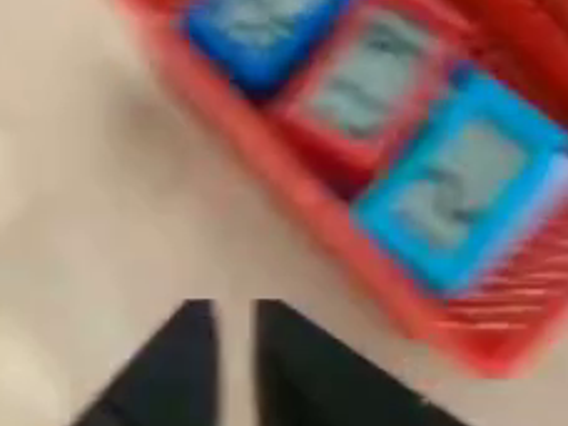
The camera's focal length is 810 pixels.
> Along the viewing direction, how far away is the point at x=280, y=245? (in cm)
27 centimeters
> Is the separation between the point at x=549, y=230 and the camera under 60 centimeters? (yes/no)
Yes
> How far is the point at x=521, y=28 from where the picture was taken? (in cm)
28 centimeters
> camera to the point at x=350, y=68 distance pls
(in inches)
10 inches
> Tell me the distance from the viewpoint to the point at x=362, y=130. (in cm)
25 centimeters
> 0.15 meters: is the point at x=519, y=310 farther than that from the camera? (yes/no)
Yes
